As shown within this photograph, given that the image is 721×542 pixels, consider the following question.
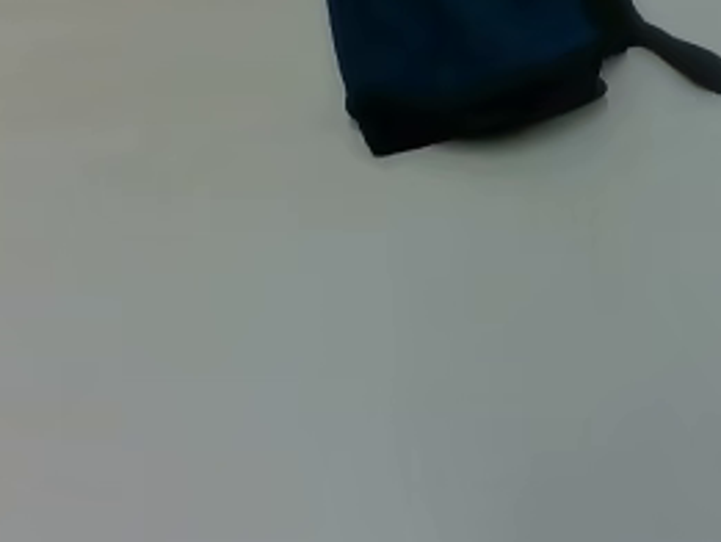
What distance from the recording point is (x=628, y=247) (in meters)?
0.558

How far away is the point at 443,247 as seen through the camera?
563 mm

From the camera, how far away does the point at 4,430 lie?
1.769ft

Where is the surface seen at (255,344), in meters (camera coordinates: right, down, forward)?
(-0.034, 0.024, 0.549)

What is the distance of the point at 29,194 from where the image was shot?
58.8 centimetres

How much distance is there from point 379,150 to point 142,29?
106mm

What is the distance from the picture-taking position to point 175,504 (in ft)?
1.707

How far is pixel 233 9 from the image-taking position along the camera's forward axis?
62.7 centimetres

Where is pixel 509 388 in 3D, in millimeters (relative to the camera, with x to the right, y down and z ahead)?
(47, 37, 533)

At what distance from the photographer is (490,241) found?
0.563 meters

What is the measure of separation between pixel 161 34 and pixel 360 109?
0.275 feet

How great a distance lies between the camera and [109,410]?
1.772 ft

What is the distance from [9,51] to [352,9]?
0.126m

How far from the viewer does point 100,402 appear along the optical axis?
1.779 ft

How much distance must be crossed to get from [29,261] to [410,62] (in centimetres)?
14.9

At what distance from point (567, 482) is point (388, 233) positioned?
0.109 metres

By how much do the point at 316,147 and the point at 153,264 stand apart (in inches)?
2.79

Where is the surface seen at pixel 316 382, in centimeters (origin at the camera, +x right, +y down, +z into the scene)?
(-1.4, 3.6, 54.0)
